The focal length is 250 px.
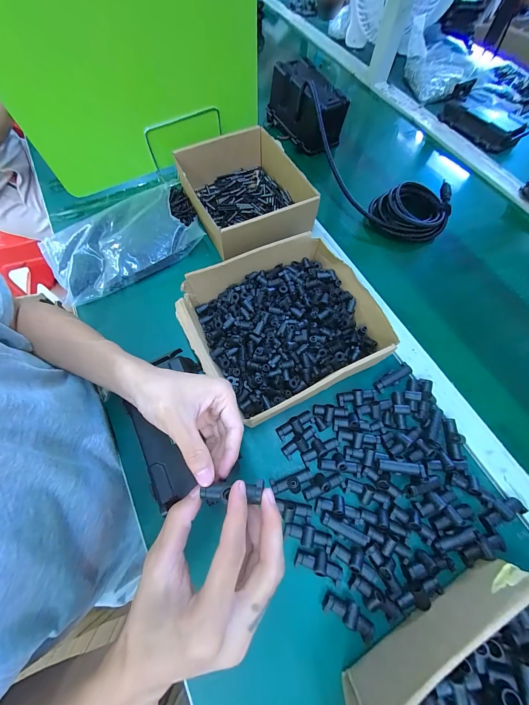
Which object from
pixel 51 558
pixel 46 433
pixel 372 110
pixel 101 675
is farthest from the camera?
pixel 372 110

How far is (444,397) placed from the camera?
1.155 ft

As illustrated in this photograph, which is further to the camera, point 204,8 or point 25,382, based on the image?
point 25,382

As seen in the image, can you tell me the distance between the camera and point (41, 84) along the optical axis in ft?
1.140

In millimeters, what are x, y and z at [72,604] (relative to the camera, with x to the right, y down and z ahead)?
(-171, 224, 227)

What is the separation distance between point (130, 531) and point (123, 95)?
579mm

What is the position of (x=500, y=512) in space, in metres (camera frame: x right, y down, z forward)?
(0.270, 0.184, 0.292)

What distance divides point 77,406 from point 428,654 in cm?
40.1

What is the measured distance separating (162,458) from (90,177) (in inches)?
22.44

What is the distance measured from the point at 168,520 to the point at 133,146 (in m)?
0.562

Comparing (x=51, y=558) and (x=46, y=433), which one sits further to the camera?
(x=46, y=433)

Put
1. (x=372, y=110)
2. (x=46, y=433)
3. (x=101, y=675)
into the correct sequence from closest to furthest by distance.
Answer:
(x=101, y=675) < (x=46, y=433) < (x=372, y=110)

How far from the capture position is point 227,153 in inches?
18.81

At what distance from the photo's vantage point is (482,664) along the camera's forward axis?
225mm

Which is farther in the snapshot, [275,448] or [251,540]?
[275,448]

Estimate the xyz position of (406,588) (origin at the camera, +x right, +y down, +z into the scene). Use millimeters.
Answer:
(151, 251, 271)

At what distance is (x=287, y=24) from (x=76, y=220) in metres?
1.065

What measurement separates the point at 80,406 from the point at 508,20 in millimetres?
1256

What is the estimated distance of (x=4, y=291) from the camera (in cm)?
29.2

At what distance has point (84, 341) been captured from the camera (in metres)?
0.274

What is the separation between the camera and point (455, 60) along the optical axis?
1.982ft

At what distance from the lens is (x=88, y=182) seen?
0.521 m

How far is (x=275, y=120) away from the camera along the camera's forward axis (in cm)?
58.7
